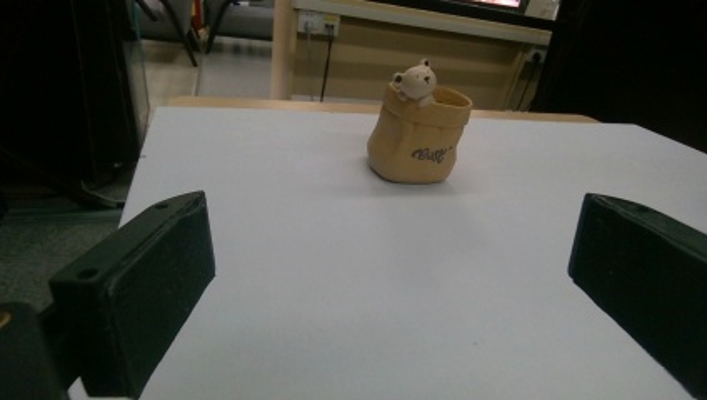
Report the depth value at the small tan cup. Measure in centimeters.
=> About 31.0 centimetres
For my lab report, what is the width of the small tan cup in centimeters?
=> About 7.6 centimetres
